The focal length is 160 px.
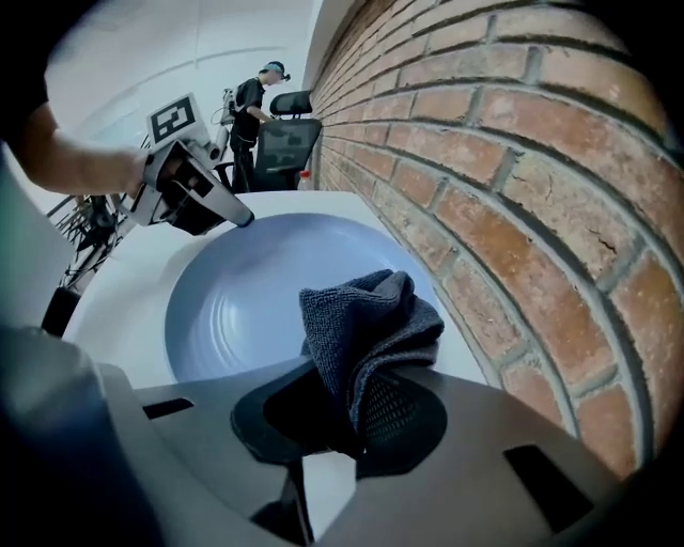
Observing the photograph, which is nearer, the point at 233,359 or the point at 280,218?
the point at 233,359

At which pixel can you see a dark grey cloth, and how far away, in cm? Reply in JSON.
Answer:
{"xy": [364, 321], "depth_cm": 8.6}

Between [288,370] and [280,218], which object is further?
[280,218]

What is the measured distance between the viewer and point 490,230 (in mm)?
120

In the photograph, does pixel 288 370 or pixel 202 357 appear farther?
pixel 202 357

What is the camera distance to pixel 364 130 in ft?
1.097

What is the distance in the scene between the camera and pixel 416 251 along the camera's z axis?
0.229m

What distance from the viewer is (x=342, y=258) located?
8.37 inches

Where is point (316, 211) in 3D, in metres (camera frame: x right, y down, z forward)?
(-0.053, -0.135, 0.322)

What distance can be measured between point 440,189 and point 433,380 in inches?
8.14

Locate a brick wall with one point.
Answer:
[514,159]

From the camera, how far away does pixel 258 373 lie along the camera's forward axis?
2.68 inches

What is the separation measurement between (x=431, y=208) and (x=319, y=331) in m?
0.207

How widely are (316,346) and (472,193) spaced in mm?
199

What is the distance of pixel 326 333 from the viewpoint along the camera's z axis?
0.260 ft

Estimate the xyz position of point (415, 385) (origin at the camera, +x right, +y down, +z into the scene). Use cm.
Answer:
(3.2, 4.8, 5.9)

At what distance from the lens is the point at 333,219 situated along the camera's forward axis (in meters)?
0.226

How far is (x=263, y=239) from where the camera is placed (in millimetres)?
198

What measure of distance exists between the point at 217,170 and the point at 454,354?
52.93 inches
